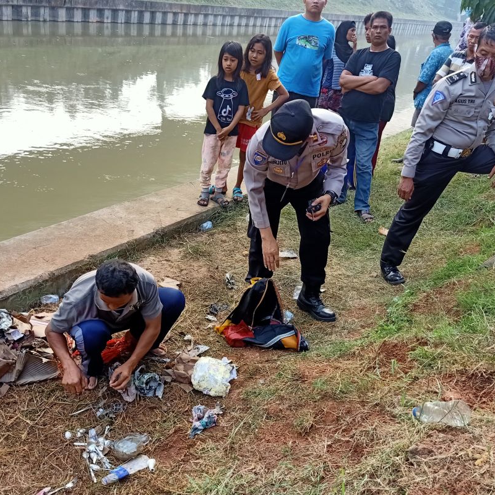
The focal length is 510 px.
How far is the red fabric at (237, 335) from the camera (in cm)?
312.5
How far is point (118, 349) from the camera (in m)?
2.832
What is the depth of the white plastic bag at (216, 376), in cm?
269.7
